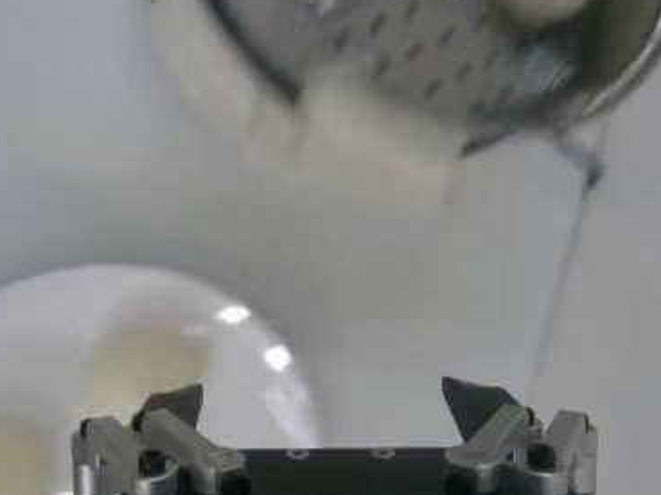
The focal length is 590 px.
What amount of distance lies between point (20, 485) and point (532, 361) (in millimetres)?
450

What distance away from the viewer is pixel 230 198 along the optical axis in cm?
45.3

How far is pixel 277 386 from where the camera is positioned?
45.1cm

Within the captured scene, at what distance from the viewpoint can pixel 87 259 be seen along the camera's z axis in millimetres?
407

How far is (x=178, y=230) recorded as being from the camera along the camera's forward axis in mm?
435

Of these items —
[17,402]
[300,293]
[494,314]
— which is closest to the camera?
[17,402]

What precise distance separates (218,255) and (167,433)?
0.29 meters

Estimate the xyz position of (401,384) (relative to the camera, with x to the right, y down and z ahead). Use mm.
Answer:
(61, 120, 520)

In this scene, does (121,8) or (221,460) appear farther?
(121,8)

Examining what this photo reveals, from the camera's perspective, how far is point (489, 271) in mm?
561

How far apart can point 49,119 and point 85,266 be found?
10.4 centimetres

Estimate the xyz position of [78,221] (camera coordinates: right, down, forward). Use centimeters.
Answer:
(-17.7, -1.8, 40.4)

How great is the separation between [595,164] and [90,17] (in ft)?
1.59

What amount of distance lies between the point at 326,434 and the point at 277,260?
0.494 ft

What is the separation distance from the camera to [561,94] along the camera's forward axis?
1.169 feet

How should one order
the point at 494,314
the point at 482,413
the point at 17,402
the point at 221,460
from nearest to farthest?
the point at 221,460 → the point at 482,413 → the point at 17,402 → the point at 494,314

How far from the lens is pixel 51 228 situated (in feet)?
1.30

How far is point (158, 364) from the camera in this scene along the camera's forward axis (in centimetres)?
42.1

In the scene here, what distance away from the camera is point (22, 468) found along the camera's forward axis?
0.39m

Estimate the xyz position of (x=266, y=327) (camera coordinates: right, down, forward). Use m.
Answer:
(-0.051, 0.063, 0.462)

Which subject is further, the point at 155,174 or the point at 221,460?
the point at 155,174

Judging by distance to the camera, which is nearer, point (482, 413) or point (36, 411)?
point (482, 413)

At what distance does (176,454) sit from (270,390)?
291 millimetres
